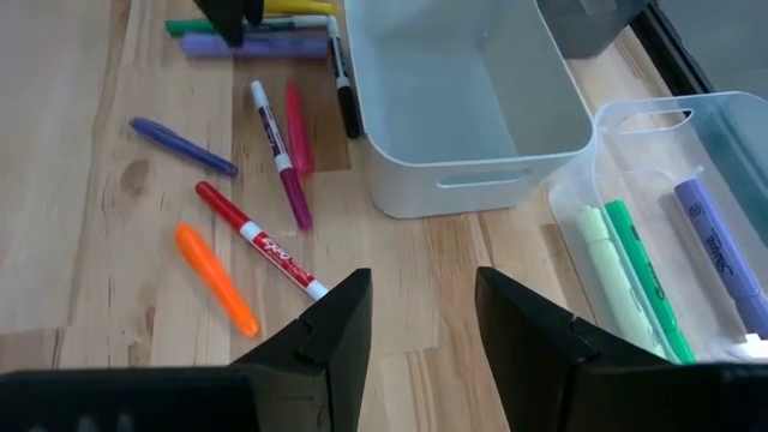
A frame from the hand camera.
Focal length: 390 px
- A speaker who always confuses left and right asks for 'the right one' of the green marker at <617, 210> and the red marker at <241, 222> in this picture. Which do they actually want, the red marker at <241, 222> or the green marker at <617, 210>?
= the red marker
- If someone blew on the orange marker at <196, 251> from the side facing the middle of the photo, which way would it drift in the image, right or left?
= left
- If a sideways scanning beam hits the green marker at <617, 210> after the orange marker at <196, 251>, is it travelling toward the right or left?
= right
